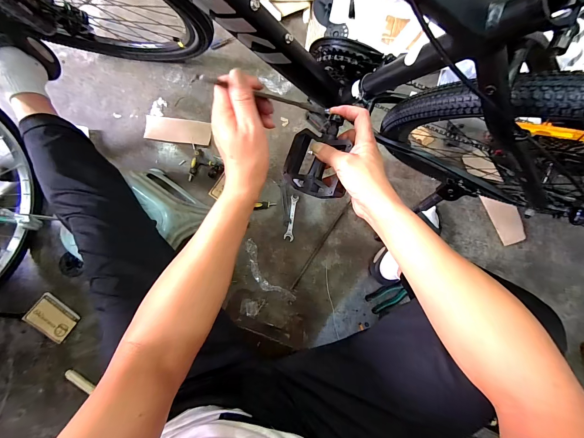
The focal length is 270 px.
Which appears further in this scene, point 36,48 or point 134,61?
point 134,61

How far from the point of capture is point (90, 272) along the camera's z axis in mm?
489

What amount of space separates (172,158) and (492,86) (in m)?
0.818

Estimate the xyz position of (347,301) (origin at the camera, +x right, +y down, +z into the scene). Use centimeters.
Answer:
(17.1, 25.4, 82.8)

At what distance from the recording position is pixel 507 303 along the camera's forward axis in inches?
10.57

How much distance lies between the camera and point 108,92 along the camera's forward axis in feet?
2.829

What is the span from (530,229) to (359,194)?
2.702 feet

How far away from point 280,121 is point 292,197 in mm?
242

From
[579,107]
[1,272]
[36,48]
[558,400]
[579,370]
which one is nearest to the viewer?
[558,400]

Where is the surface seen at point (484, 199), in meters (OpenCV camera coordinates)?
(0.598, -0.059, 0.837)

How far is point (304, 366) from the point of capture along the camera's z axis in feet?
1.443

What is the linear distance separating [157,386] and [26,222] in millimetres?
647

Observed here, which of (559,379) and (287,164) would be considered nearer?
(559,379)

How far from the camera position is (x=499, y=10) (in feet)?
0.696

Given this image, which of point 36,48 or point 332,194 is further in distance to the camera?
point 36,48

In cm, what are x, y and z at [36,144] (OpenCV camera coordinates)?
(-51.8, -15.1, 54.7)

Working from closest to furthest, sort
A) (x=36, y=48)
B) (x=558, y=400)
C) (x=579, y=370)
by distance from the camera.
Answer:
(x=558, y=400), (x=36, y=48), (x=579, y=370)

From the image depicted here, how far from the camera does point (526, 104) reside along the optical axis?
0.975 feet

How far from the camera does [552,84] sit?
0.281 metres

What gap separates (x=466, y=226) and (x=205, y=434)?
0.864 metres

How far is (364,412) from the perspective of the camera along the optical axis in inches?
14.61

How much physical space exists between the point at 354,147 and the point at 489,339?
0.257 metres

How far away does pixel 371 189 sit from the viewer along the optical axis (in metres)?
0.331
